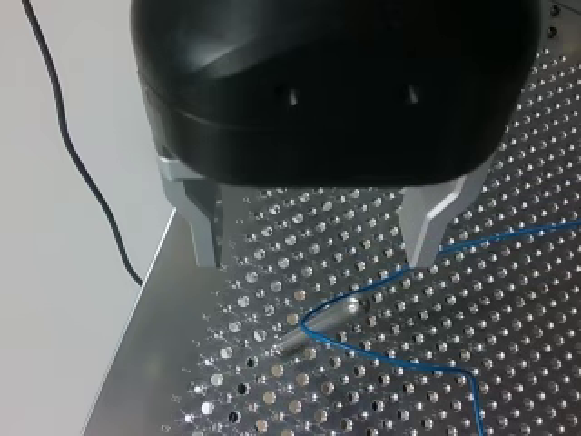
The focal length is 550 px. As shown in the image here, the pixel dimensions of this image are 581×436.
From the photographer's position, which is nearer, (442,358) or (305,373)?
(305,373)

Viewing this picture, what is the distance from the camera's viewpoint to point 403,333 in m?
0.434

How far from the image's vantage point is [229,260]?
42.0 cm

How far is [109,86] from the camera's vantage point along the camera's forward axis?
447mm

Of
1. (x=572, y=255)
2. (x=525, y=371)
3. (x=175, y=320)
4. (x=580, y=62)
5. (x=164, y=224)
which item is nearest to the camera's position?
(x=175, y=320)

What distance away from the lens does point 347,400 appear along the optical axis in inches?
16.03

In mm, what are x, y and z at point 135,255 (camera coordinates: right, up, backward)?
(-117, -28, -411)

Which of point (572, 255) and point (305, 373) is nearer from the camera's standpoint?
point (305, 373)

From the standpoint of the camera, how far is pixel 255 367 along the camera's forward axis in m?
0.399

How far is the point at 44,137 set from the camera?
0.428 meters

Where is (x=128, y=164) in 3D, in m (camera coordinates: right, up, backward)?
(-0.127, 0.042, -0.430)

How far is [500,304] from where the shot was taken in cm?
46.4

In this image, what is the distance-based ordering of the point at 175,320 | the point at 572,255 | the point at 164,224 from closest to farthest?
the point at 175,320 < the point at 164,224 < the point at 572,255

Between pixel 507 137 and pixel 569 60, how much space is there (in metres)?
0.127

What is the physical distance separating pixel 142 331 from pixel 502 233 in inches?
12.34

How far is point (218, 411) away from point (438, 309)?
19.4cm

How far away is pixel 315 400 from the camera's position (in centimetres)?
40.1

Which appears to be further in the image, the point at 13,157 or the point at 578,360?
the point at 578,360

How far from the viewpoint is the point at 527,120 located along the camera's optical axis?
0.541 meters

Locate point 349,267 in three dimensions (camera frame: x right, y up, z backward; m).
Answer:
(0.047, -0.040, -0.442)

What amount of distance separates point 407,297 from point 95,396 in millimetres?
247

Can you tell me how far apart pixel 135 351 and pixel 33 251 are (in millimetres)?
106

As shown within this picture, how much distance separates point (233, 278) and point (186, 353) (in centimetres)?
6.5
